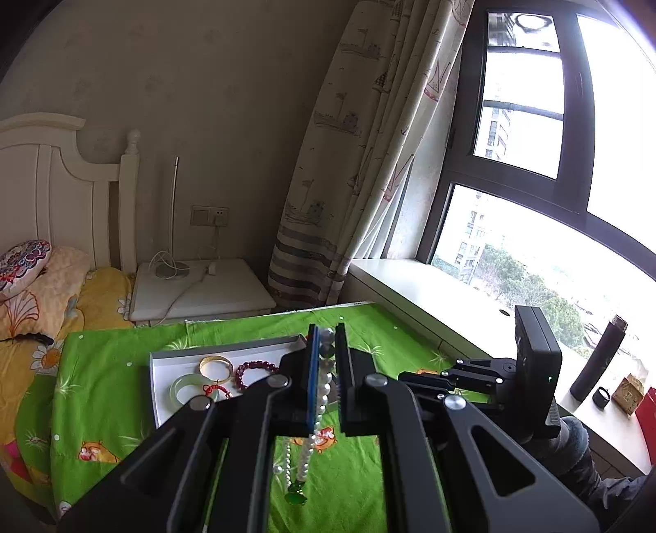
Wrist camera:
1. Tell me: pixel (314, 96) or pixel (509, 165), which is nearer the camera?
pixel (509, 165)
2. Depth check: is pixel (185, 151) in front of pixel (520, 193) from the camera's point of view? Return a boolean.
False
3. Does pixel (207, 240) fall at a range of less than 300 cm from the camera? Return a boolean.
True
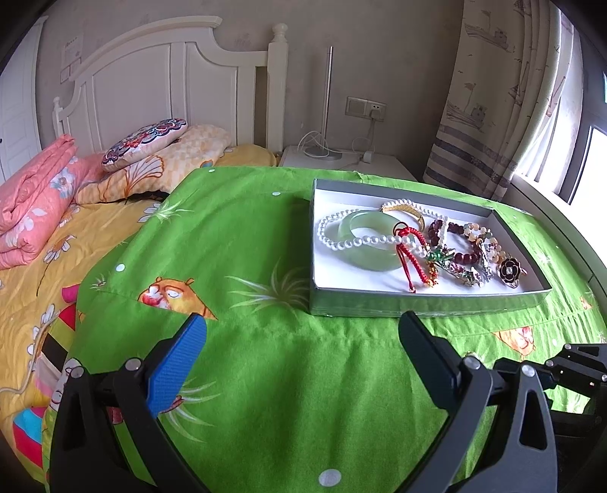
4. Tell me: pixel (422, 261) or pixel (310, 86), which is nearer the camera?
pixel (422, 261)
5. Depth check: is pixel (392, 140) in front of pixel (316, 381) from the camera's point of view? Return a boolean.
False
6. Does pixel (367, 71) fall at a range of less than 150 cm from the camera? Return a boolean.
True
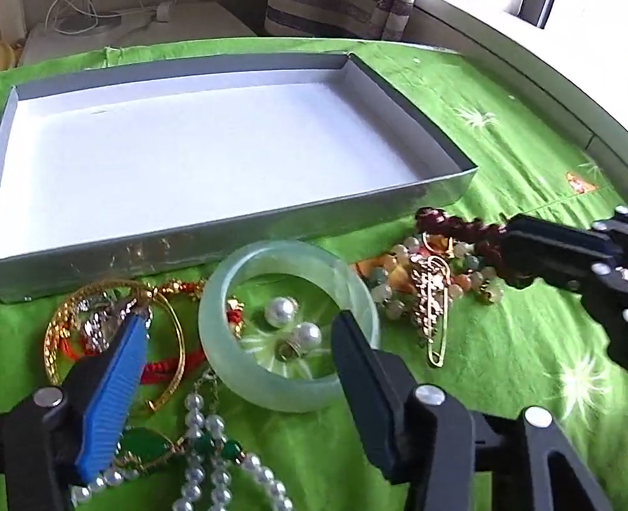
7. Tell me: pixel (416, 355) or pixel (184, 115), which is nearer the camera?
pixel (416, 355)
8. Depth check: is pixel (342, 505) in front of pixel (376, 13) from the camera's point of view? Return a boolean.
True
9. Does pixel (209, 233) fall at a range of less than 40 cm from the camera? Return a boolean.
True
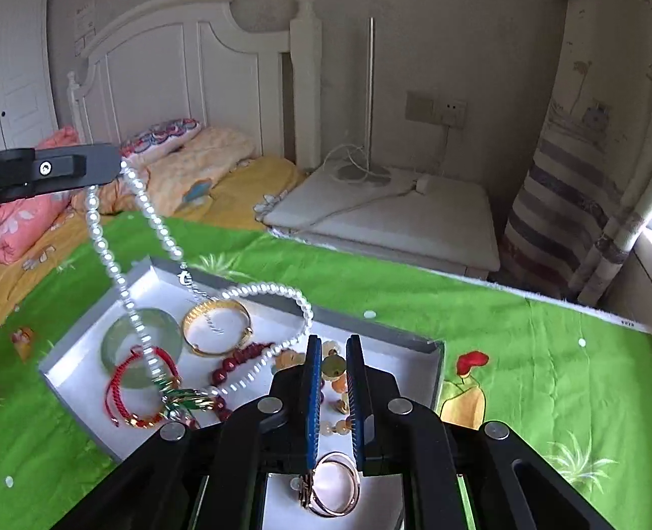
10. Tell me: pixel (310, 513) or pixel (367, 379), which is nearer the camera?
pixel (367, 379)
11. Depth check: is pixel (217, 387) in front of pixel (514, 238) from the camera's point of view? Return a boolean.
True
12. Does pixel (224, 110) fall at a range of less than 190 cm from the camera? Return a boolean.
True
